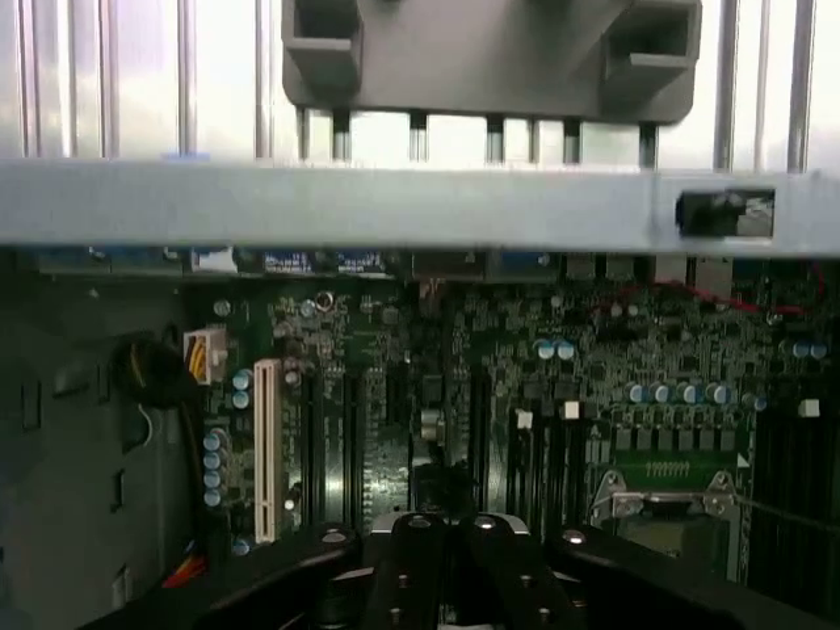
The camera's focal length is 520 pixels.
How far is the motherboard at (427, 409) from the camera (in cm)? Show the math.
Real span ≈ 27.3 cm
Edges: (205, 402), (756, 420)
Span in pixels = √((756 − 205)² + (420 − 402)²) = 551 px
Distance = focal length × real span ÷ span in pixels = 520 × 27.3 ÷ 551 = 25.8 cm
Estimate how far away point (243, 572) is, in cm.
8.7
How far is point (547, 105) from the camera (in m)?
0.262
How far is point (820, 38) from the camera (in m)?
0.266
